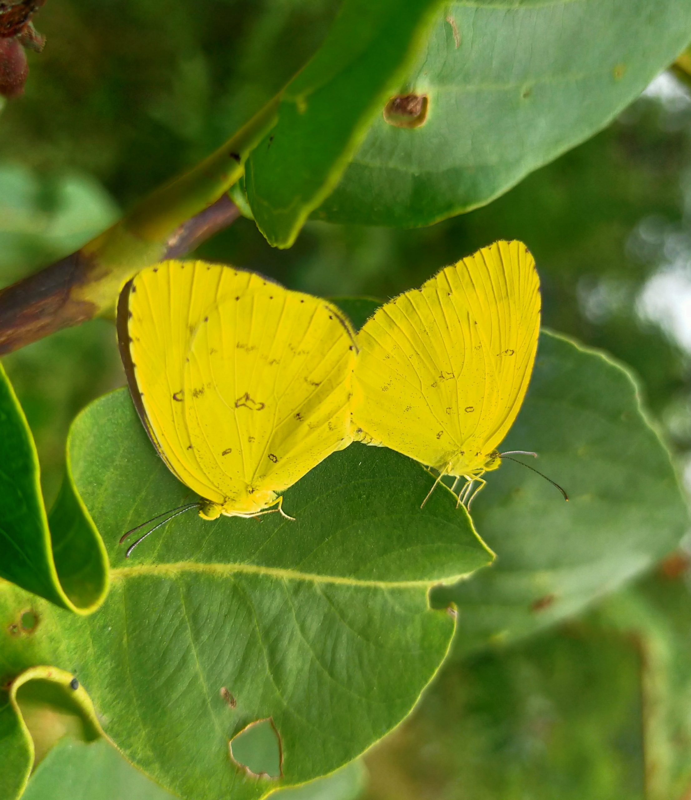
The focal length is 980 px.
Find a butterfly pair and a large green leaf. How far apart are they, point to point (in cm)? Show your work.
Butterfly pair: at (322, 376), depth ≈ 9.7 cm
Large green leaf: at (596, 510), depth ≈ 11.6 cm
Difference in the image plane ≈ 3.6 cm
Depth difference = 11.6 − 9.7 = 1.9 cm
Total distance = √(difference in the image plane² + depth difference²) = √(3.6² + 1.9²) = 4.1 cm
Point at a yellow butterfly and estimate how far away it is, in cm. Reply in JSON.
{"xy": [235, 381], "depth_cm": 9.4}
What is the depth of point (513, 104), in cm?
8.2
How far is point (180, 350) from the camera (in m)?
0.09
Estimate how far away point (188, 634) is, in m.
0.08
